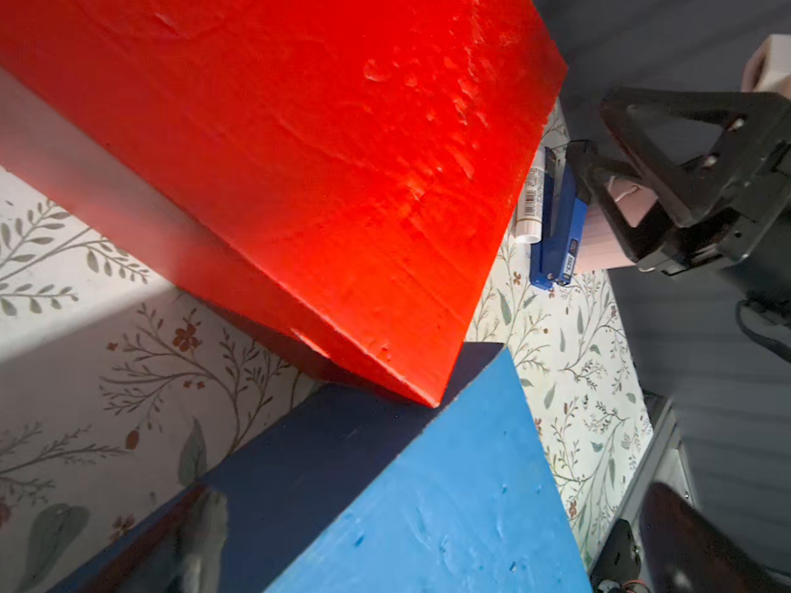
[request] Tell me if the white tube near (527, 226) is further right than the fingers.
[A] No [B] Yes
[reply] [B] Yes
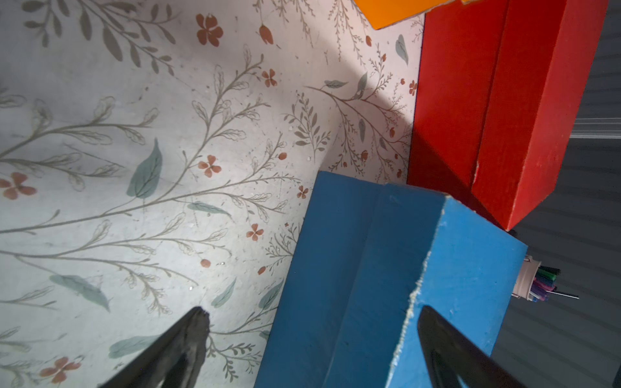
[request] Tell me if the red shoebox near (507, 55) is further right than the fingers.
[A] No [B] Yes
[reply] [B] Yes
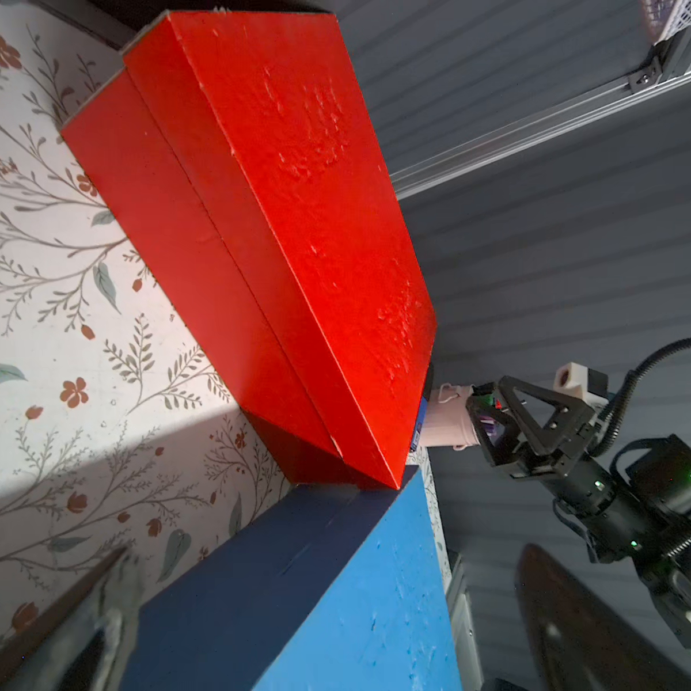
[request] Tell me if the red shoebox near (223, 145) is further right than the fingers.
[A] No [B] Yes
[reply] [A] No
